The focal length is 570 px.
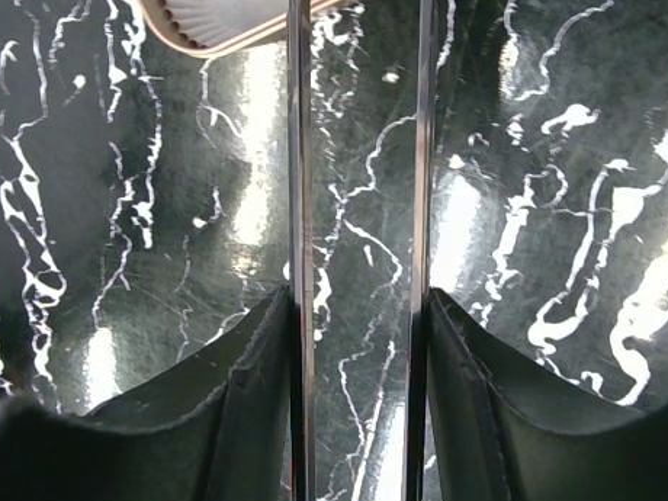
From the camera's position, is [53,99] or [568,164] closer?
[568,164]

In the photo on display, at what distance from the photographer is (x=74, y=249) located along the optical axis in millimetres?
326

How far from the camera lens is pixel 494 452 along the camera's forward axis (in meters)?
0.070

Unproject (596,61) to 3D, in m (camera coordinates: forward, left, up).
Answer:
(0.230, -0.110, 0.080)

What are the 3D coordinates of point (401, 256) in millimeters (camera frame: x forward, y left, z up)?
(286, -34, -3)

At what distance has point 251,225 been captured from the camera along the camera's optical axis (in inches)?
11.66

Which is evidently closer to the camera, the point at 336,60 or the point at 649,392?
the point at 336,60

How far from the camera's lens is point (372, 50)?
0.811 feet

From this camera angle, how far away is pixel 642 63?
0.742 feet

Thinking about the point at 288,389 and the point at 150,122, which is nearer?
the point at 288,389

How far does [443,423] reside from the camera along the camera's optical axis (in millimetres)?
112

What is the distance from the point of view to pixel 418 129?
25.5cm

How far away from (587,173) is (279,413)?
0.635ft

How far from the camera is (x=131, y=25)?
0.266 metres

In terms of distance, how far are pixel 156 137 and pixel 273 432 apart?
0.694 feet

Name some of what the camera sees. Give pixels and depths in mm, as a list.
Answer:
- shallow rose-gold box (256,35): 201 mm

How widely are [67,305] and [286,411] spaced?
0.258 metres

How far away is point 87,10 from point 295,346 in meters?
0.218
